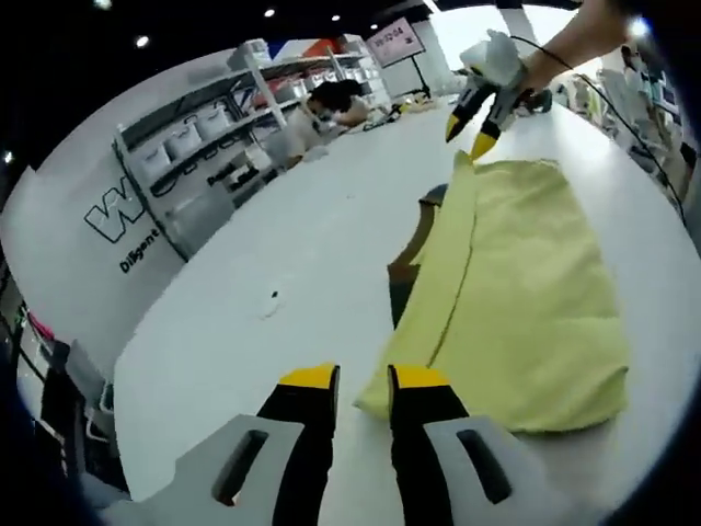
depth to the pale yellow cloth garment located at column 515, row 296:
143 mm
greater camera distance (the table stand grey storage shelves located at column 208, row 153, the point at column 463, row 112):
the table stand grey storage shelves located at column 208, row 153
the person located at column 329, row 110 depth from viewpoint:
1255 mm
shallower of the wide white table located at column 274, row 275 and the point at column 248, row 212:
the wide white table located at column 274, row 275
